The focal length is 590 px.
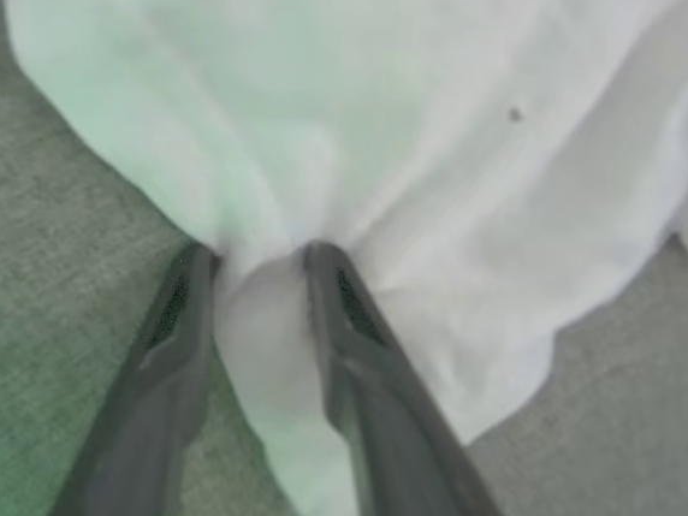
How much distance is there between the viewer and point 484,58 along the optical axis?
3.39 inches

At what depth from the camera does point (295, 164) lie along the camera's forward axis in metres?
0.078

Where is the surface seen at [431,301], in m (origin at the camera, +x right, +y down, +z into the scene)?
(0.013, 0.006, 0.096)

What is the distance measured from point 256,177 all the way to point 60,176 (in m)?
0.025

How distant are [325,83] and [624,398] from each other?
91 mm

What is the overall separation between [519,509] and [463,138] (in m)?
0.077

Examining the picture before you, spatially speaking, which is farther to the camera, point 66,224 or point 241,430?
point 241,430

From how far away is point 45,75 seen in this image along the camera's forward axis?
0.064 metres

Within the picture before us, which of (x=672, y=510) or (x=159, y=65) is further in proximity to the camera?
(x=672, y=510)

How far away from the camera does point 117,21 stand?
0.064 m

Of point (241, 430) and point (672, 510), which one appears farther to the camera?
point (672, 510)

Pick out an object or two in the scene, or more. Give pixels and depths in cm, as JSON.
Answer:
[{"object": "garment", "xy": [411, 33], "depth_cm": 7.9}]

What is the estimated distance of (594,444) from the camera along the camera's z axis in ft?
0.418

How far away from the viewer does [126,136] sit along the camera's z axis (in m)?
0.069

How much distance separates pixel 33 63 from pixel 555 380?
0.103 m

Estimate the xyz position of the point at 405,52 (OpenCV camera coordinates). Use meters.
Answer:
(0.008, -0.028, 0.079)

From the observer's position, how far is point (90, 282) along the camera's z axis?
0.246 feet

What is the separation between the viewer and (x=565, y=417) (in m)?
0.121
